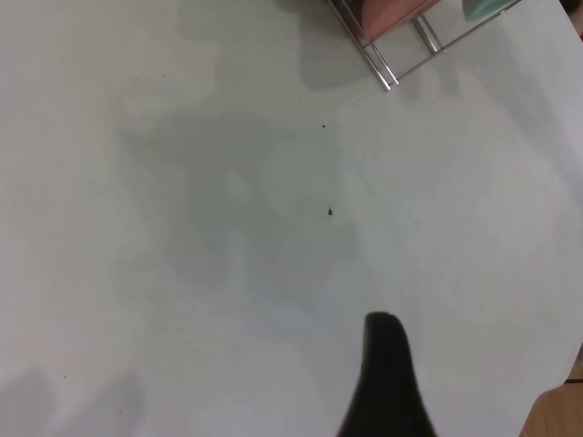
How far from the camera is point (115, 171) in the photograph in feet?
1.028

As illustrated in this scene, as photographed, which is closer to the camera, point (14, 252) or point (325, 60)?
point (14, 252)

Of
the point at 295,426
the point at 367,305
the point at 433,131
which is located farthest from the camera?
the point at 433,131

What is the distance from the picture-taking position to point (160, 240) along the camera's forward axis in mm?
318

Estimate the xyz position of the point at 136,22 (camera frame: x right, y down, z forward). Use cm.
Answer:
(-9.2, -11.7, 34.7)

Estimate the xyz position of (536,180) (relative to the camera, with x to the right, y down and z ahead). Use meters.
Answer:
(0.247, -0.039, 0.578)

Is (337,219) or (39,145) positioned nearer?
(39,145)

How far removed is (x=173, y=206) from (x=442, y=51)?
12.71 inches

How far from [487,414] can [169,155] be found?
310 mm

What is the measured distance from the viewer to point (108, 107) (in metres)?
0.322

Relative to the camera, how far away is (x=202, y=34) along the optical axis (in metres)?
0.375

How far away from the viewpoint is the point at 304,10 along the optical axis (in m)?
0.439

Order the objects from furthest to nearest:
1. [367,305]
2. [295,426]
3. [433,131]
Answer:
[433,131]
[367,305]
[295,426]

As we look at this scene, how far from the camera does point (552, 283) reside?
547 mm

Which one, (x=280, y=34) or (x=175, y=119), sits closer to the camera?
(x=175, y=119)

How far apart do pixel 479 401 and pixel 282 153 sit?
245 millimetres

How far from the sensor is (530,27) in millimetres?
656

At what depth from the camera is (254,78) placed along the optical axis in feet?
1.283

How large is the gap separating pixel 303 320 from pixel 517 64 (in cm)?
41.5

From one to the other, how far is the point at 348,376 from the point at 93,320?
0.167 metres

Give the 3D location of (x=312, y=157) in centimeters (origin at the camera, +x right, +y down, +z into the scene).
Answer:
(1.4, -4.3, 40.3)

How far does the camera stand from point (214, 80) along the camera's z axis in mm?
370

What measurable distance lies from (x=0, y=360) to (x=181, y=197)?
0.412 ft
